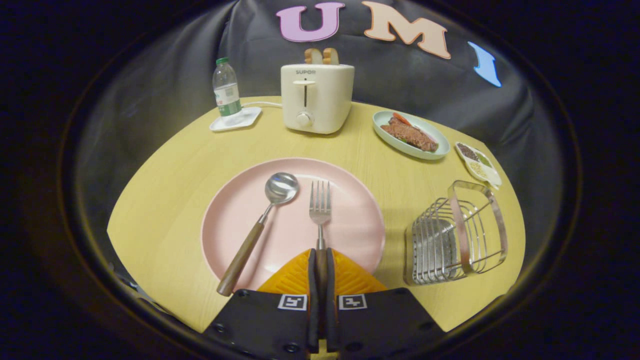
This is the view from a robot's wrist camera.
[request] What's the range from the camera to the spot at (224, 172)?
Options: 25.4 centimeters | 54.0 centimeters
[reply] 25.4 centimeters
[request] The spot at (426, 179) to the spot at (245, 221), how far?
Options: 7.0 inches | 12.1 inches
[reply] 12.1 inches
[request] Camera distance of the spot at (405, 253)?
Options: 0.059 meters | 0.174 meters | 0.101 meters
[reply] 0.174 meters
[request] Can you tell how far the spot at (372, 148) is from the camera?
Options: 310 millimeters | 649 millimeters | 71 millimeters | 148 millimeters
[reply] 310 millimeters
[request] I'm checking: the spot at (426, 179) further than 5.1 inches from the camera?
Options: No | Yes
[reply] Yes
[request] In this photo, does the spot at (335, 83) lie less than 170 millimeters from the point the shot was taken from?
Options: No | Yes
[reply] No
